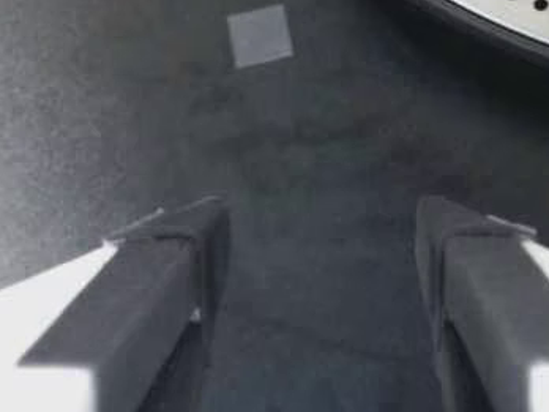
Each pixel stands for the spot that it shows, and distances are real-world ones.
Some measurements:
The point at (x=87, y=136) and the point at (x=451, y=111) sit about 11.8 cm from each other.
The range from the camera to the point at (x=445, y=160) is 31.0 cm.
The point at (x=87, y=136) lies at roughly 33.0 cm from the camera.
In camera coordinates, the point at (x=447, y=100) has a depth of 31.5 cm.
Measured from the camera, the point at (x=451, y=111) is 31.4 cm away.
